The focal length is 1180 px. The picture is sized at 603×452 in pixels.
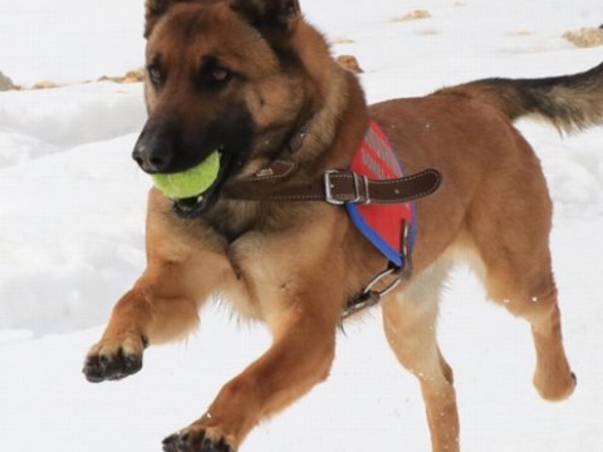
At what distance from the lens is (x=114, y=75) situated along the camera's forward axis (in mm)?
18157

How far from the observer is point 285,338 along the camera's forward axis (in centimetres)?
382

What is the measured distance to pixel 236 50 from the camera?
3.89 meters

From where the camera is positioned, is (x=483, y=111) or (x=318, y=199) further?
(x=483, y=111)

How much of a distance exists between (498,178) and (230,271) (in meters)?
1.65

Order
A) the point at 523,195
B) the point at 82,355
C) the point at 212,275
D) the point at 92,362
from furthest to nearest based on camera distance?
the point at 82,355 → the point at 523,195 → the point at 212,275 → the point at 92,362

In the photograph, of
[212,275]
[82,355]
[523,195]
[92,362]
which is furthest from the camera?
[82,355]

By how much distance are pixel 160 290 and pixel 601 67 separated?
310 cm

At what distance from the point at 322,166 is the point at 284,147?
0.59ft

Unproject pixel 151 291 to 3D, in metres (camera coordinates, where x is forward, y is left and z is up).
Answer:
(3.95, 0.50, -0.22)

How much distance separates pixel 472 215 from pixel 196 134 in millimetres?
1873

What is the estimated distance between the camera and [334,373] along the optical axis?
6520 millimetres

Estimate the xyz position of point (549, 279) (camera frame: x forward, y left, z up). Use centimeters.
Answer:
(563, -118, -25)

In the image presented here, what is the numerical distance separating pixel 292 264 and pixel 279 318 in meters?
0.19

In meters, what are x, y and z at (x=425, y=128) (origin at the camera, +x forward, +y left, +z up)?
(5.05, -0.53, 0.42)

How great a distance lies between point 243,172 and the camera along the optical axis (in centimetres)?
409

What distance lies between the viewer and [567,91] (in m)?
5.97

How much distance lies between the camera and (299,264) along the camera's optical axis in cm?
403

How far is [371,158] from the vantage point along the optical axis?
438 centimetres

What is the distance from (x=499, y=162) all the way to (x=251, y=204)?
1562mm

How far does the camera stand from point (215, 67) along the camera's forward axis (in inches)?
151

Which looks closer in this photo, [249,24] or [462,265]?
[249,24]

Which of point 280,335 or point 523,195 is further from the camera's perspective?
point 523,195
